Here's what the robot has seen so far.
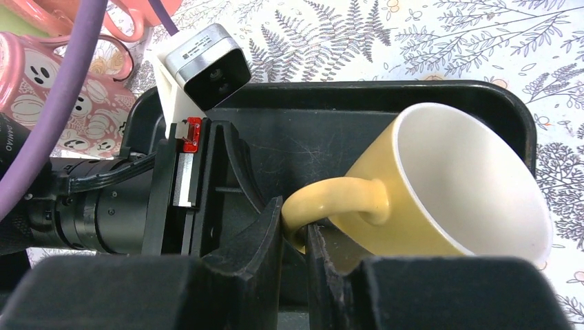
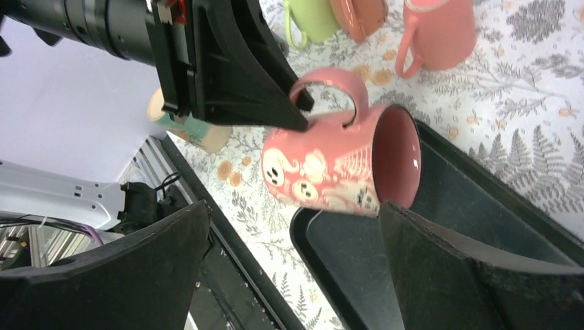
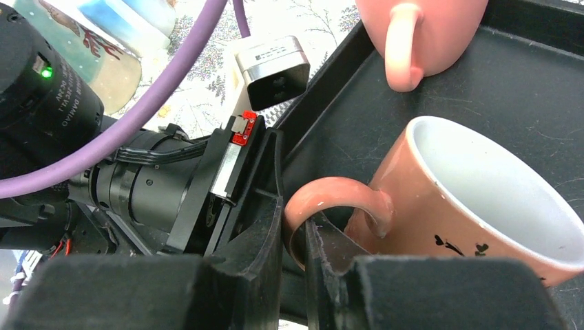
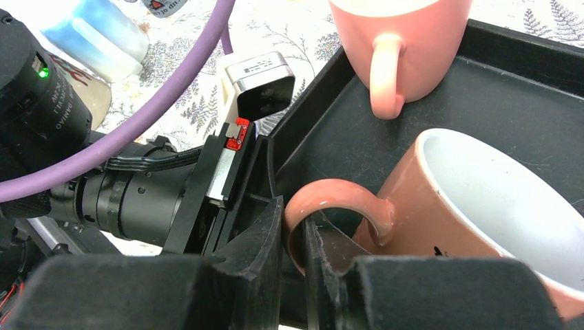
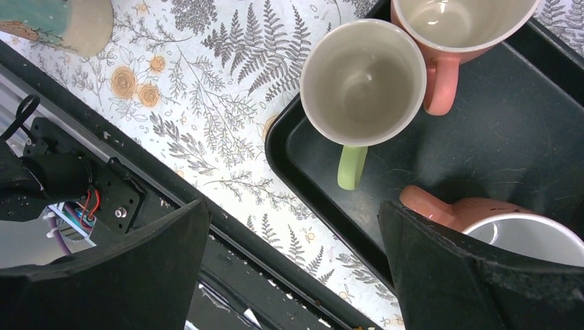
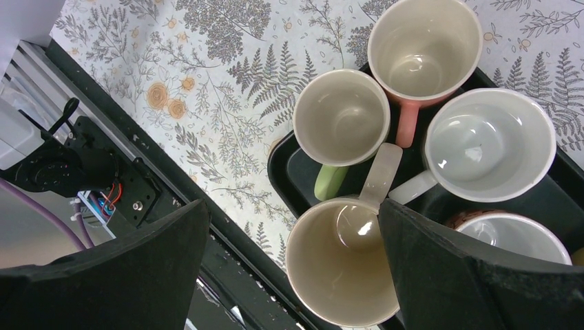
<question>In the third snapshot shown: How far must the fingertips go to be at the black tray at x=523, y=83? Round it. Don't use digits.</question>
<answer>Eighteen centimetres</answer>
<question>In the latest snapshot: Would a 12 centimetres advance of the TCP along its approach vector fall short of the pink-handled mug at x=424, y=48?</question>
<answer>Yes</answer>
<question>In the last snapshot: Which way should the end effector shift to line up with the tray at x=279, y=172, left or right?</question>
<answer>Left</answer>
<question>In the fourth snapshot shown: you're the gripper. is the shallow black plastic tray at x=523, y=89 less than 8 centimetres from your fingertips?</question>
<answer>No</answer>
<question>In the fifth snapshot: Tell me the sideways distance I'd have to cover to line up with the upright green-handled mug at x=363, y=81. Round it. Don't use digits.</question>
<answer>Seven centimetres right</answer>
